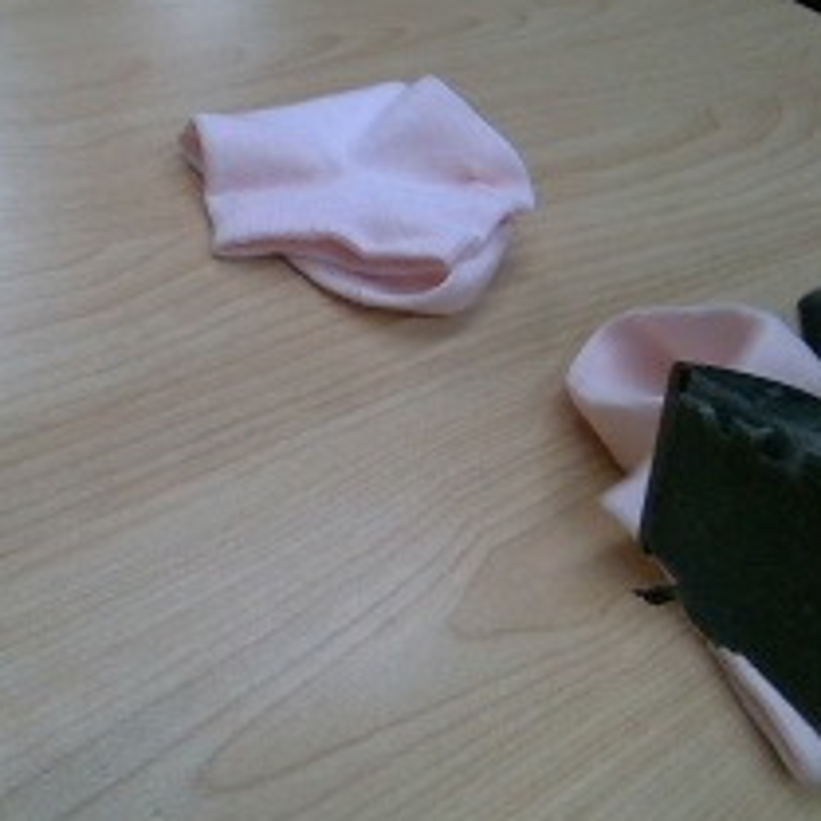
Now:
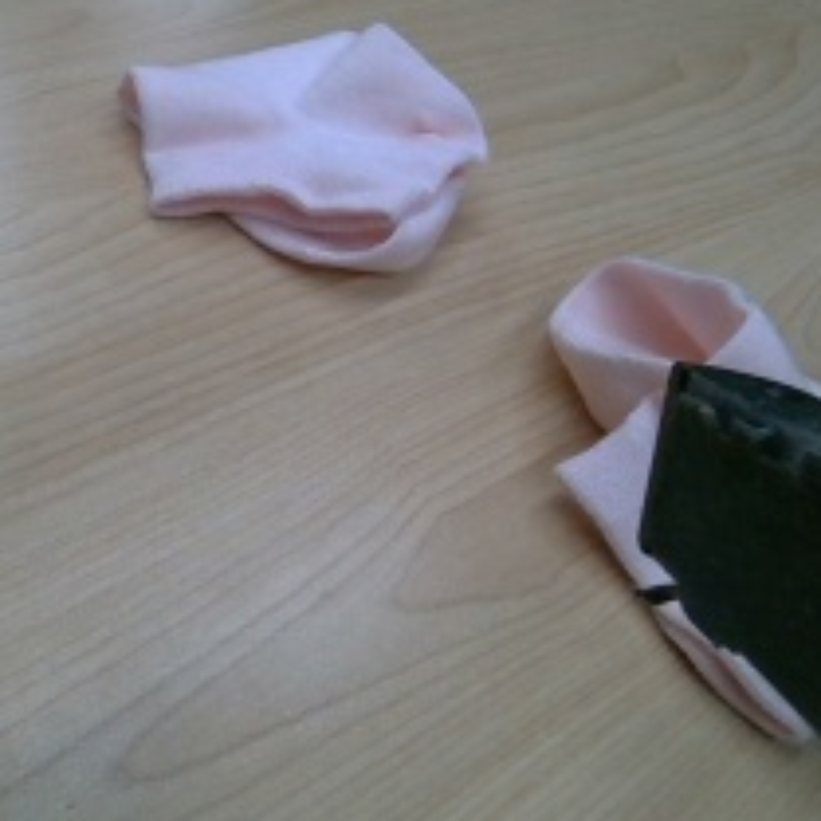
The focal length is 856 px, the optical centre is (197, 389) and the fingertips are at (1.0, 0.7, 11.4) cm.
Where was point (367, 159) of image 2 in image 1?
[420, 205]
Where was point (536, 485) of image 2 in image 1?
[584, 520]
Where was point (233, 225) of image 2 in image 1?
[292, 267]
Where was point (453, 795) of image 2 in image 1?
[514, 813]
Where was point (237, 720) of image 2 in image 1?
[310, 736]
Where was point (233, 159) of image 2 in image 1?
[292, 203]
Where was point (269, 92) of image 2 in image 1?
[324, 140]
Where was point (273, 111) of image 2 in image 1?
[328, 159]
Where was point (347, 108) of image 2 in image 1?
[399, 156]
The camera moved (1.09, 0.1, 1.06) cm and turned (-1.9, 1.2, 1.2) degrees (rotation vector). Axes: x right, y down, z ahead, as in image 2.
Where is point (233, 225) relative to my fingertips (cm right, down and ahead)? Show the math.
In image 1: (292, 267)
Lens distortion: small
Without the rotation = (292, 267) rotated by (1.9, -1.2, -1.2) degrees = (271, 236)
Disparity in x = 271 - 233 = 38 px
Pixels from centre = 271 - 197 = 74 px
Depth = (focal length * move right - pixels from centre * move ahead) / disparity = (856 * 1.09 - 74 * 1.06) / 38 = (933.04 - 78.44) / 38 = 854.6 / 38 = 22.5 cm
Right of the camera = (x - centre x) * depth / focal length = (233 - 197) * 22.5 / 856 = 0.9 cm
Down from the camera = (y - centre y) * depth / focal length = (225 - 389) * 22.5 / 856 = -4.3 cm
Offset = (right, down, depth) - fingertips = (0.9, -4.3, 22.5) - (1.0, 0.7, 11.4) = (-0.1, -5.0, 11.1) cm
Between the fingers? no
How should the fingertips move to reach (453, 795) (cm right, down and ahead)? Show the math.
In image 1: (514, 813)
Lens distortion: small
Without the rotation = (514, 813) rotated by (1.9, -1.2, -1.2) degrees = (497, 769)
Disparity in x = 497 - 453 = 44 px
Pixels from centre = 497 - 197 = 300 px
Depth = (focal length * move right - pixels from centre * move ahead) / disparity = (856 * 1.09 - 300 * 1.06) / 44 = (933.04 - 318) / 44 = 615.04 / 44 = 14.0 cm
Right of the camera = (x - centre x) * depth / focal length = (453 - 197) * 14.0 / 856 = 4.2 cm
Down from the camera = (y - centre y) * depth / focal length = (795 - 389) * 14.0 / 856 = 6.6 cm
Offset = (right, down, depth) - fingertips = (4.2, 6.6, 14.0) - (1.0, 0.7, 11.4) = (3.2, 5.9, 2.6) cm
Between the fingers? no
